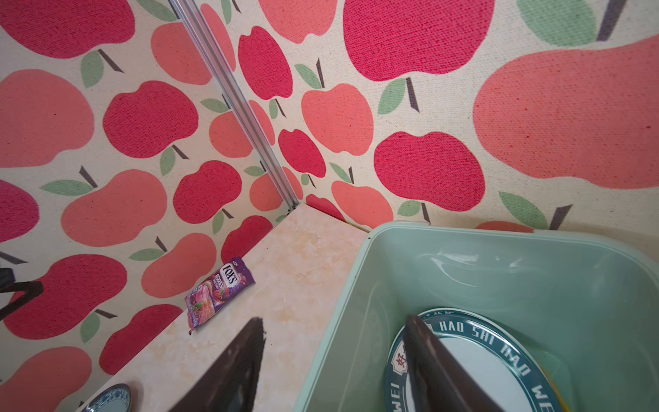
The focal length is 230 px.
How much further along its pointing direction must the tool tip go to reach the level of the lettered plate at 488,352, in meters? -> roughly 0.114 meters
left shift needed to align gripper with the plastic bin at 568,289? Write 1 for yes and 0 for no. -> 0
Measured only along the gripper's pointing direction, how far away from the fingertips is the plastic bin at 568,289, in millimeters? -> roughly 106 millimeters
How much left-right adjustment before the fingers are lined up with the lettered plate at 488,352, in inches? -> 7.8 inches right
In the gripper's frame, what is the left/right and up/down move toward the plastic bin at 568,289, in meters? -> 0.242 meters right / 0.098 meters down
